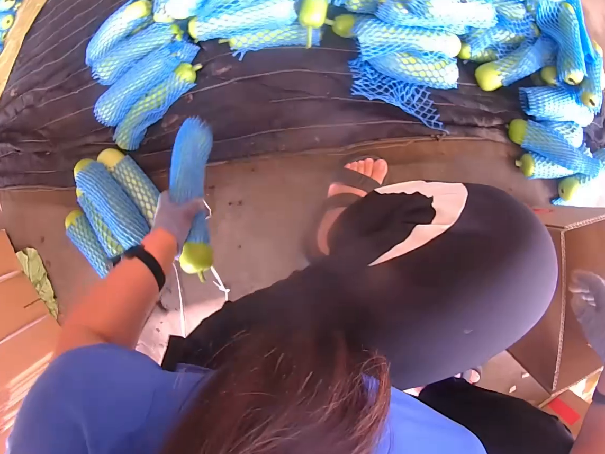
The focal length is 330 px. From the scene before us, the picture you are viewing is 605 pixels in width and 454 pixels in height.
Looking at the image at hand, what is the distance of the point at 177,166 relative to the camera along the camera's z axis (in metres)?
0.567

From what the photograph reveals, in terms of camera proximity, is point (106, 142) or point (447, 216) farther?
point (106, 142)

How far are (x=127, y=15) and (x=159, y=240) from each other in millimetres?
545

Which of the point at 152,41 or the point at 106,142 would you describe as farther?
the point at 106,142

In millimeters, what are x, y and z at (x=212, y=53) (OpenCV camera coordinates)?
(-210, -398, 654)

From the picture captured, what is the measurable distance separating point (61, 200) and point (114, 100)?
13.28 inches

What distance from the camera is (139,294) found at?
415 millimetres

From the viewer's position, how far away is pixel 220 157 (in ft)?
2.225

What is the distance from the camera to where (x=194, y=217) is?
53.9cm

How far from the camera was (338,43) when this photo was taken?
2.127 feet

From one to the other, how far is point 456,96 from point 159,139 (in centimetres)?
70.5

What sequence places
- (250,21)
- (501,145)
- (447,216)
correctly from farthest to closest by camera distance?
(501,145) → (250,21) → (447,216)

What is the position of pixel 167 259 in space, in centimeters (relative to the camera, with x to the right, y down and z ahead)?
(-21.3, 5.3, 48.2)

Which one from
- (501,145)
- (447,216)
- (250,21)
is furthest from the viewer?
(501,145)

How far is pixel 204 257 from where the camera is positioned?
560mm

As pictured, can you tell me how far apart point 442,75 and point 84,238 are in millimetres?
905

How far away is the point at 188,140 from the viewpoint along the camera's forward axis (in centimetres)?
56.6

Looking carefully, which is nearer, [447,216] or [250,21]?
[447,216]

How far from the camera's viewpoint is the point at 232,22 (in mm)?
569

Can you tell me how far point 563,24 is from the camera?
0.468 metres

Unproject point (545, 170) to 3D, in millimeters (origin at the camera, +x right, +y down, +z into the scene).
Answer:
(591, -125, 615)

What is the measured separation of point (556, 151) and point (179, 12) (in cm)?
89.3

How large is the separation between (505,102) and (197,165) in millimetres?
744
